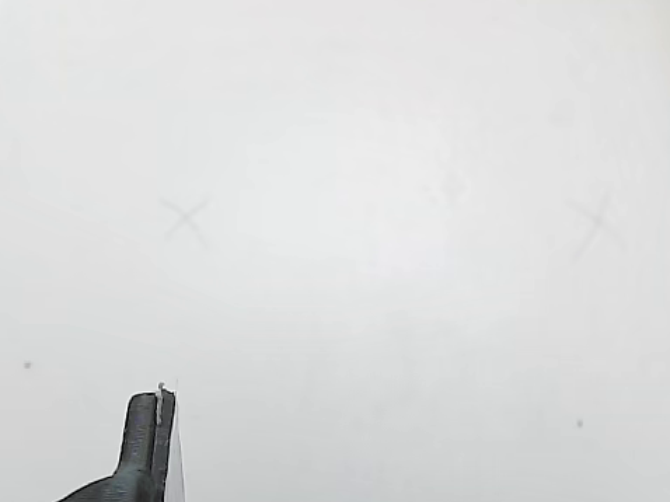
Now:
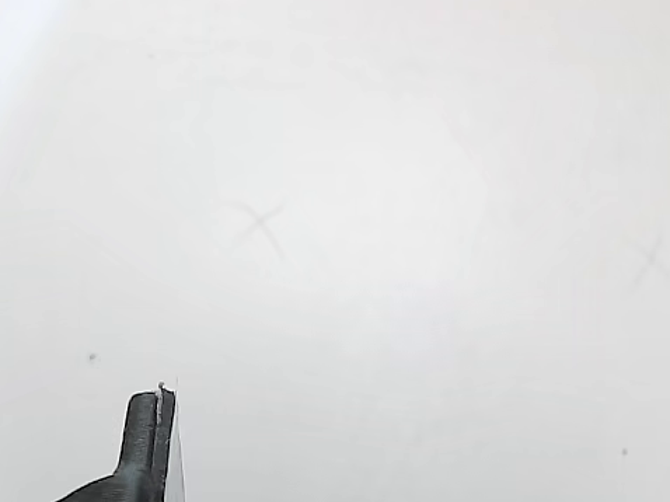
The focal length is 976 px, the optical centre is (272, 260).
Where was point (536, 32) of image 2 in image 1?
[462, 0]
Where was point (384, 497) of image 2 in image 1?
[325, 486]
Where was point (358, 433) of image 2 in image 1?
[294, 424]
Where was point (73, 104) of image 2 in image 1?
out of view
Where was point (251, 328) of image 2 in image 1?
[180, 326]
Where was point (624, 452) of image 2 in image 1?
[578, 423]
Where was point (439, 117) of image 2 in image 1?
[363, 95]
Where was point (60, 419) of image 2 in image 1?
[0, 430]
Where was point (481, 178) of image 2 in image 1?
[410, 154]
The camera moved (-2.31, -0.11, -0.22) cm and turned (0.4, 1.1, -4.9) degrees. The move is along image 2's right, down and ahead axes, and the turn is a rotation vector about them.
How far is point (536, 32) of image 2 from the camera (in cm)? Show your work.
Match in image 1: (462, 0)
Lens distortion: too large to triangulate
Depth ≈ 28.3 cm
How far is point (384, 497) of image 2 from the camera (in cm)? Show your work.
Match in image 1: (325, 486)
Lens distortion: too large to triangulate
Depth ≈ 22.4 cm
